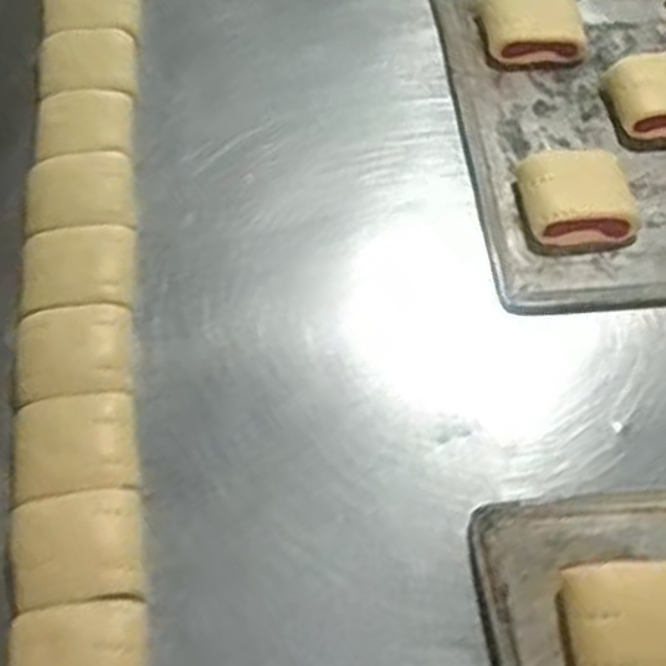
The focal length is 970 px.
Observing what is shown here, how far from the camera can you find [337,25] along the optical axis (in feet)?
2.628

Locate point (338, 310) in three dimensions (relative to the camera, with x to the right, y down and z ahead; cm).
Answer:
(0.4, -1.5, 65.1)

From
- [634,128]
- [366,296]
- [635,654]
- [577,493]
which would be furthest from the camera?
[634,128]

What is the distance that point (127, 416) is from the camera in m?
0.607

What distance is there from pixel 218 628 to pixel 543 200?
0.357 metres

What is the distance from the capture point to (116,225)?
67.0 centimetres

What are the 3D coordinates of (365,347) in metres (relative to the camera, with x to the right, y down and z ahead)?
(0.021, 0.010, 0.640)

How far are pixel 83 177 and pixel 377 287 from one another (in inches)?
8.83

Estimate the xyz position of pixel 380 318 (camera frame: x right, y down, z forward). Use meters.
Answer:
(0.031, -0.010, 0.649)

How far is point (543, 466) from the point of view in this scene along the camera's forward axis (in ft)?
1.971

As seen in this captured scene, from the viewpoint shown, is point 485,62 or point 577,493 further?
point 485,62

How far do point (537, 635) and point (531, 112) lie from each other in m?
0.390

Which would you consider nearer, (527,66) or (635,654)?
(635,654)

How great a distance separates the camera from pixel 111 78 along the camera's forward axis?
0.739 meters

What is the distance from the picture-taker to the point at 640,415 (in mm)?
619

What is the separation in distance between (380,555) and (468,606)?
5.7cm

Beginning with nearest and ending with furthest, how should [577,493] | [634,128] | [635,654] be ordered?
[635,654], [577,493], [634,128]

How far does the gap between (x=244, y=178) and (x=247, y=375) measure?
16.5 centimetres

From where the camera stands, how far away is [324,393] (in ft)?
2.057

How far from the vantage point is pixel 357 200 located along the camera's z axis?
0.698m

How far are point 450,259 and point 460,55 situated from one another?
207 millimetres

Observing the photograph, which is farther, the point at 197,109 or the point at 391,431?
the point at 197,109

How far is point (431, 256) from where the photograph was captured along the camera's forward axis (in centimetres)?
67.1
